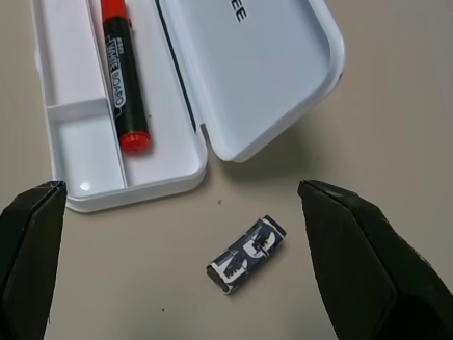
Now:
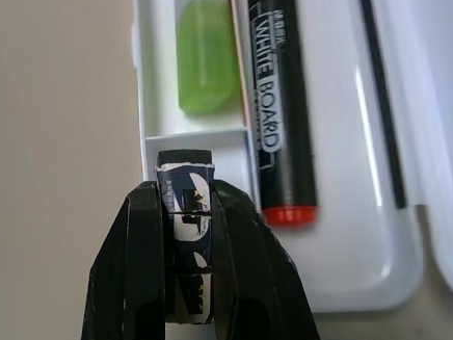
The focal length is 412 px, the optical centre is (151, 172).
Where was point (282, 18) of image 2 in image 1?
[121, 41]
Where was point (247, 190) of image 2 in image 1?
[111, 135]
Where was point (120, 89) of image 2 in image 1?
[29, 89]
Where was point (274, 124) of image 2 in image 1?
[120, 92]
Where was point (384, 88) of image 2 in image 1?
[181, 75]
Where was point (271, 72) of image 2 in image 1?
[117, 67]
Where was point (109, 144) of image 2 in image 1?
[23, 119]
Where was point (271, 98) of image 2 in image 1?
[118, 80]
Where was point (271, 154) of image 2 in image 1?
[120, 108]
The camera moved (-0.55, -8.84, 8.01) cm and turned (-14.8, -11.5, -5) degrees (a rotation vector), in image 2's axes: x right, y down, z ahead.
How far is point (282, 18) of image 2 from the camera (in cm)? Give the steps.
Same point in image 1: (121, 41)
Lens distortion: small
Corrected for the turn = (121, 41) rotated by (14.8, 11.5, 5) degrees = (224, -91)
Disparity in y = -91 - 18 = -109 px
Pixels from centre = -91 - 172 = -263 px
Depth = (focal length · move down - pixels from centre · move ahead) / disparity = (412 · (-8.84) - (-263) · 8.01) / (-109) = (-3642.08 - (-2106.63)) / (-109) = -1535.45 / (-109) = 14.1 cm
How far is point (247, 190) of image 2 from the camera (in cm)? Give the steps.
Same point in image 1: (111, 135)
Lens distortion: small
Corrected for the turn = (111, 135) rotated by (14.8, 11.5, 5) degrees = (203, 22)
Disparity in y = 22 - 190 = -168 px
Pixels from centre = 22 - 172 = -150 px
Depth = (focal length · move down - pixels from centre · move ahead) / disparity = (412 · (-8.84) - (-150) · 8.01) / (-168) = (-3642.08 - (-1201.5)) / (-168) = -2440.58 / (-168) = 14.5 cm
